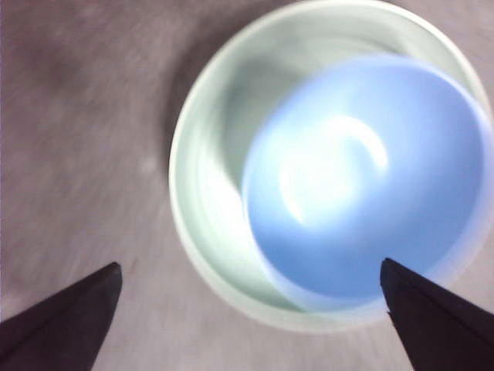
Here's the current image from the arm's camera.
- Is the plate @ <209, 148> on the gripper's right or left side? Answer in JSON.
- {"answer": "left"}
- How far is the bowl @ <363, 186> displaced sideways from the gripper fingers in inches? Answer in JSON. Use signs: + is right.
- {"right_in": 2.8}
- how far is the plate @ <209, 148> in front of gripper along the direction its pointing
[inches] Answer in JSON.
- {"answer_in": 4.0}
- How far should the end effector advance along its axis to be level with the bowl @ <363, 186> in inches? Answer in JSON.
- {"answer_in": 4.4}
